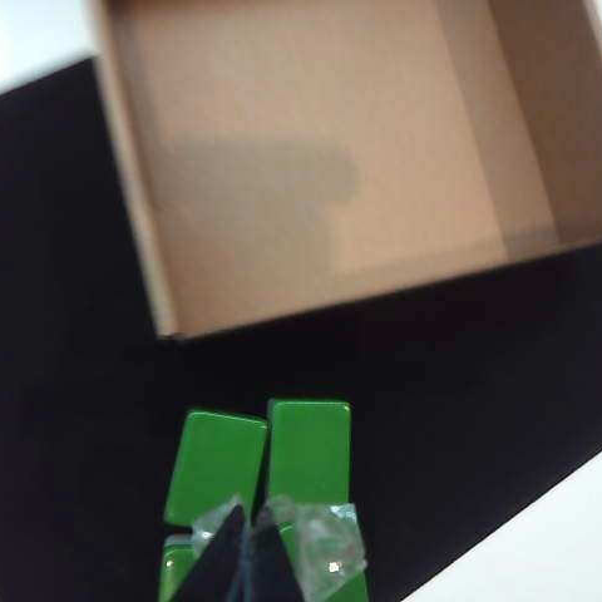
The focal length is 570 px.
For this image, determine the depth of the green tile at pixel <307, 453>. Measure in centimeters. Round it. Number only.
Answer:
23
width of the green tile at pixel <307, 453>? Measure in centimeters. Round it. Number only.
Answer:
3
